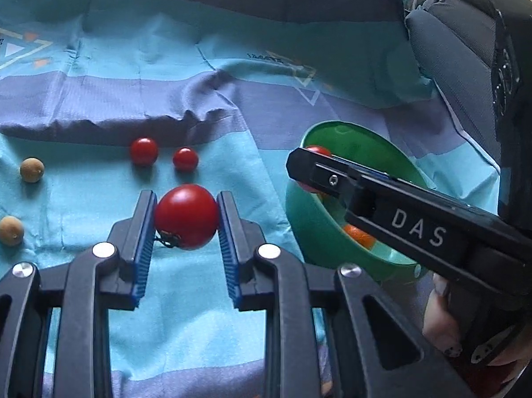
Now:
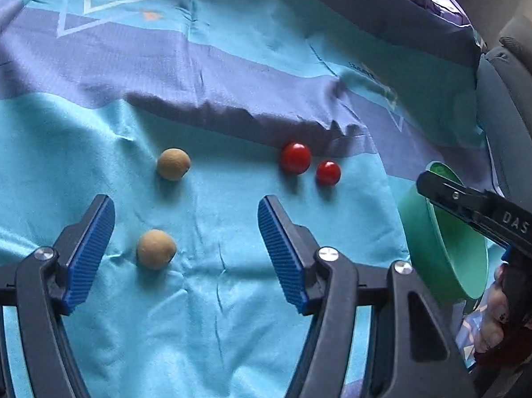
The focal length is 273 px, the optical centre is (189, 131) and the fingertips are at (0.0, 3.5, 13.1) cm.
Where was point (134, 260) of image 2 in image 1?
out of view
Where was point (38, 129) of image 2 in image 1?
out of view
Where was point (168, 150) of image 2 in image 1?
[25, 160]
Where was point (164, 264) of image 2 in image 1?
[14, 240]
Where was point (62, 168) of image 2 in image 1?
out of view
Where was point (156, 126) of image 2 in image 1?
[20, 146]
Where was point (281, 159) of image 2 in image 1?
[131, 154]
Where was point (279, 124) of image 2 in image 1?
[123, 125]
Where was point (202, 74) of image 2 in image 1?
[63, 100]
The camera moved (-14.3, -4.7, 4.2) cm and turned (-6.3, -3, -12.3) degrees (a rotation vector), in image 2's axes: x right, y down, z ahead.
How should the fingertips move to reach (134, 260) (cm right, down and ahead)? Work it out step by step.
Match in image 1: out of view, so can't triangulate
Depth ≈ 16.2 cm
Right of the camera ≈ -3.6 cm
Down from the camera ≈ 8.5 cm
Offset = (right, down, depth) - fingertips = (-3.6, 8.5, 16.2) - (0.0, 3.5, 13.1) = (-3.6, 5.0, 3.1) cm
Is that point where the fingertips would close? no
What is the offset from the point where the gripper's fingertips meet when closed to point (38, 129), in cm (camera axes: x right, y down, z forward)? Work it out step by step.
Match in image 1: out of view, so can't triangulate
Depth ≈ 19.2 cm
Right of the camera ≈ -11.9 cm
Down from the camera ≈ -0.2 cm
Offset = (right, down, depth) - fingertips = (-11.9, -0.2, 19.2) - (0.0, 3.5, 13.1) = (-11.9, -3.7, 6.1) cm
Is that point where the fingertips would close? no
